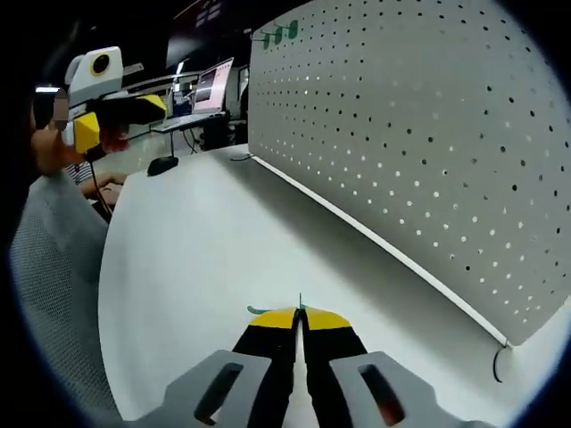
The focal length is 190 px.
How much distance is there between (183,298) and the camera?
15.3cm

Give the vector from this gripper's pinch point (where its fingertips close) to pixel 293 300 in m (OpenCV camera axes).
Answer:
(-0.015, 0.022, 0.042)

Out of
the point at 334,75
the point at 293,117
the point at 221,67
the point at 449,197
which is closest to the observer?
the point at 449,197

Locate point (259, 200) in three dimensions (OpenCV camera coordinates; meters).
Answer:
(-0.063, -0.032, 0.314)

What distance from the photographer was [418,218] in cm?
18.3

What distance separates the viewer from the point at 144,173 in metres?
0.409

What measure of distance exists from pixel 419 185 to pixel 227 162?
1.469ft

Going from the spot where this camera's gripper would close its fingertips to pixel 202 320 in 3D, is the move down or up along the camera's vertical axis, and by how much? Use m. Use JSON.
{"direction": "down", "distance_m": 0.037}

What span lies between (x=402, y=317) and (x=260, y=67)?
0.519 metres

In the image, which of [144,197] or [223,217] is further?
[144,197]

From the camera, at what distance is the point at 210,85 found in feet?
2.037

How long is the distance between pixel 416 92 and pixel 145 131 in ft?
20.228

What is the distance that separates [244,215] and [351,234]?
0.521 feet

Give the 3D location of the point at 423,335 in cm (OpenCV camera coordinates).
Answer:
(12.7, 11.7, 13.0)

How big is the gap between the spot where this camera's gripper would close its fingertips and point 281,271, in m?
0.075

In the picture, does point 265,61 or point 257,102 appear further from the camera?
point 257,102

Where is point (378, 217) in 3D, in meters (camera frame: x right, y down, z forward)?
(0.107, -0.003, 0.232)

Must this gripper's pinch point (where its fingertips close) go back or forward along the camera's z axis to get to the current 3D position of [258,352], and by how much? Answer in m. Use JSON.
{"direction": "back", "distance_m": 0.070}

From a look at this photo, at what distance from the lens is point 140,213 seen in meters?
0.258

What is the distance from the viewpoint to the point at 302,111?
27.9 centimetres

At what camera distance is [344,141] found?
23.5 cm

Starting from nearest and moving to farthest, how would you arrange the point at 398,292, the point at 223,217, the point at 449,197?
the point at 449,197, the point at 398,292, the point at 223,217

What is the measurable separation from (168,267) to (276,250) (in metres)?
0.136

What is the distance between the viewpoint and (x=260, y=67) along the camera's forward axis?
12.90 inches

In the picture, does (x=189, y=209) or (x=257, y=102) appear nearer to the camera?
(x=189, y=209)

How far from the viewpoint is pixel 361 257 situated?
0.222 metres

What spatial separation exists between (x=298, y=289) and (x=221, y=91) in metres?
0.755
